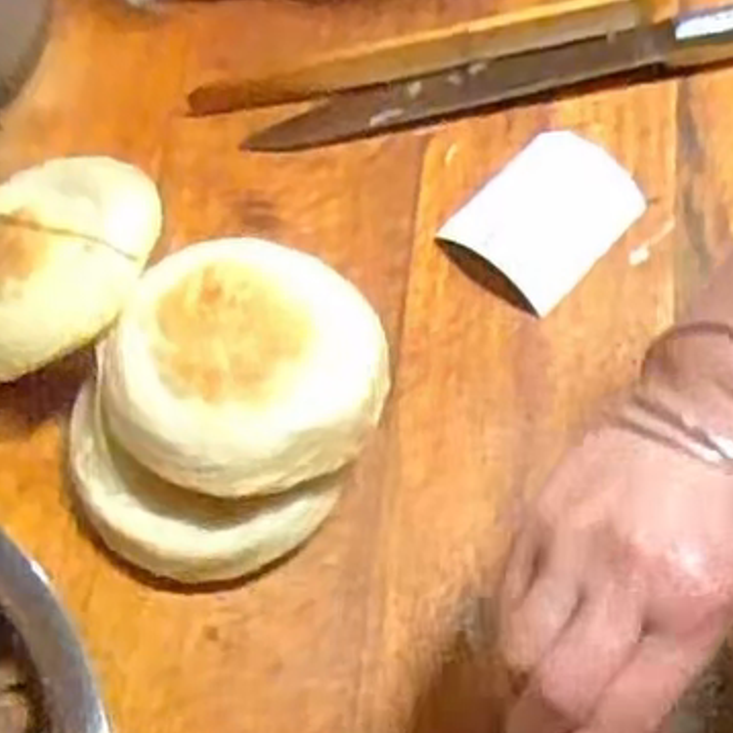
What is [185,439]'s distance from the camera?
0.508m

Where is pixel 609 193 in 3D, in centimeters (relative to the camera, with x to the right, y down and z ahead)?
(11.5, -8.0, 61.6)

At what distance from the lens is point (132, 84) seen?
0.652 meters

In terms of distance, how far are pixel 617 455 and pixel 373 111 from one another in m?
0.293

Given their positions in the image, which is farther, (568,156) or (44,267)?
(568,156)

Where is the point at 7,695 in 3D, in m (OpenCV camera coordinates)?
(-0.136, 0.124, 0.476)

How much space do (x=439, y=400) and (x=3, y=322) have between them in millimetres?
188

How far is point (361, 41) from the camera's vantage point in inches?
25.82

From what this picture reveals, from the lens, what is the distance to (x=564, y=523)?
1.311 ft

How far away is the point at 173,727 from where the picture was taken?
51.0cm

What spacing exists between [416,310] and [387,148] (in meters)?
0.090

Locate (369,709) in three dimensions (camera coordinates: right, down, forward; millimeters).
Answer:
(1, 141, 515)

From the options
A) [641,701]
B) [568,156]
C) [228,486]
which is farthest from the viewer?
[568,156]

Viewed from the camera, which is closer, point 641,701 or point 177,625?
point 641,701

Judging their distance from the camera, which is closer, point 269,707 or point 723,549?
point 723,549

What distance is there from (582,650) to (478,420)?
20.6 centimetres

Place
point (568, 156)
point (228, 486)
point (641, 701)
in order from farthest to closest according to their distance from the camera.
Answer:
point (568, 156), point (228, 486), point (641, 701)

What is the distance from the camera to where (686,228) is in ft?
1.991

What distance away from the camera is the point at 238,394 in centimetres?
50.7

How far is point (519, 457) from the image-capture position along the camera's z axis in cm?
56.3

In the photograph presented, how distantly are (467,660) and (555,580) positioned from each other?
6.03 inches

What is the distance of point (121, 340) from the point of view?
52.5cm

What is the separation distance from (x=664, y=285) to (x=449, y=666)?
0.668 ft
